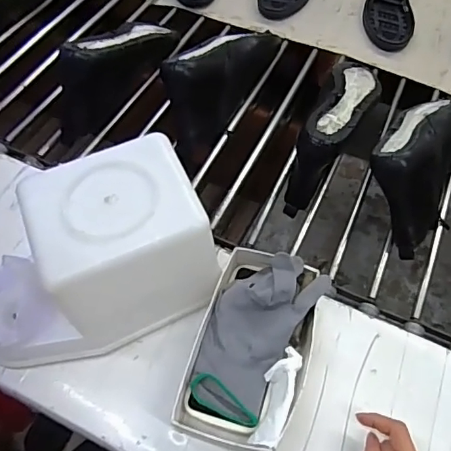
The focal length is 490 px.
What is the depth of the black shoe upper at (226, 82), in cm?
77.0
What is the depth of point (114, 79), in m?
0.726
